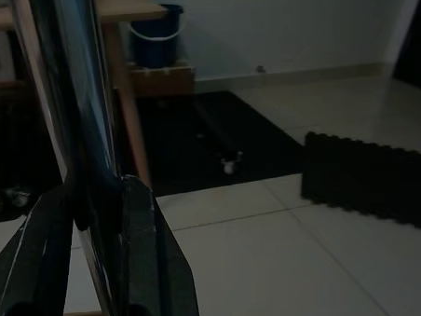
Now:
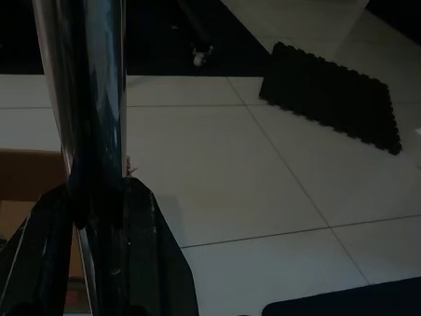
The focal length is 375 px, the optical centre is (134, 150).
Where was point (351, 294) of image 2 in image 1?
out of view
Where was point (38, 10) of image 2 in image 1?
on the gripper
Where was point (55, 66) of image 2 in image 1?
on the gripper
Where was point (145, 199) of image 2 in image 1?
on the gripper
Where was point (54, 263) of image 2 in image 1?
on the gripper
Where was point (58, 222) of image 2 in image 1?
on the gripper
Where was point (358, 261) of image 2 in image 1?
out of view
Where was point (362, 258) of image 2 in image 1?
out of view
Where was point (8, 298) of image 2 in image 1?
on the gripper
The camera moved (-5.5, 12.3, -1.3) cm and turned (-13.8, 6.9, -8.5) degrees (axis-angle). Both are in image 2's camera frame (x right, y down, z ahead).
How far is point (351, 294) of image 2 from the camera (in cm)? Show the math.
Same point in image 1: out of view, so can't triangulate
Depth by eye ≈ 101.3 cm
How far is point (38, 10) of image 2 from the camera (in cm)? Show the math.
Same point in image 1: it moves with the camera, so can't triangulate
Depth by eye ≈ 6.9 cm
